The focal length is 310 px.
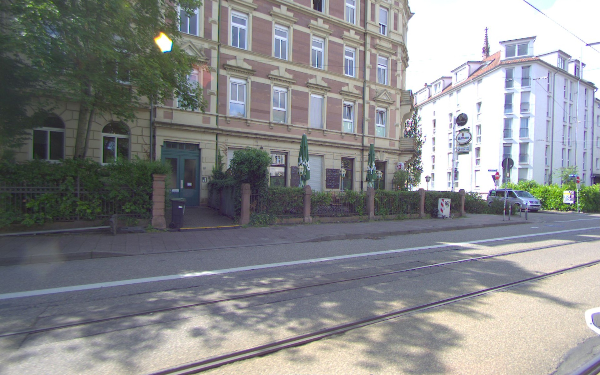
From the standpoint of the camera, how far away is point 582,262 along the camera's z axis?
657 cm

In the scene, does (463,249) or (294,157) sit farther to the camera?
(294,157)

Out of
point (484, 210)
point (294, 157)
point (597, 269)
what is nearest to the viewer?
point (597, 269)

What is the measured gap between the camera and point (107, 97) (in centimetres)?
763

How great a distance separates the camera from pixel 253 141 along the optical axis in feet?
57.7

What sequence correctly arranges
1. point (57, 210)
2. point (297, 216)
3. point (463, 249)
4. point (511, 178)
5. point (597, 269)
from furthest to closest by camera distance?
point (511, 178)
point (297, 216)
point (57, 210)
point (463, 249)
point (597, 269)

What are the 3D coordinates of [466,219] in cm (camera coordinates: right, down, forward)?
(791, 139, 1481)

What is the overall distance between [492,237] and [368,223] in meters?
4.31

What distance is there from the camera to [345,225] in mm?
11983

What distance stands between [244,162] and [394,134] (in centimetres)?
1553

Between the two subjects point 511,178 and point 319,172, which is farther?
point 511,178

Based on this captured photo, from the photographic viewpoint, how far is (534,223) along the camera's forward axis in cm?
1460

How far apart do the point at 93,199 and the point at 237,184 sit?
14.8 feet

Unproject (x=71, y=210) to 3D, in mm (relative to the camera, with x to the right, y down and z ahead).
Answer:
(-7095, 605, 9452)

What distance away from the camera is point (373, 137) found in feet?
72.2

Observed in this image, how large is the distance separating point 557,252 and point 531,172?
3269 centimetres

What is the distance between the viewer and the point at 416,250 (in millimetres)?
7699

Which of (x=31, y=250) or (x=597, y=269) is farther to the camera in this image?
(x=31, y=250)

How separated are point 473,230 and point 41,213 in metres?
14.2

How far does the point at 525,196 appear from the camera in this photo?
27395mm

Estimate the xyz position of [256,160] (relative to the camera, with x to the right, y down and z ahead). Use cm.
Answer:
(-162, -99, 1087)

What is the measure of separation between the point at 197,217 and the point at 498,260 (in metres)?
10.1

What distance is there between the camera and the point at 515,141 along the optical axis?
34.1 m
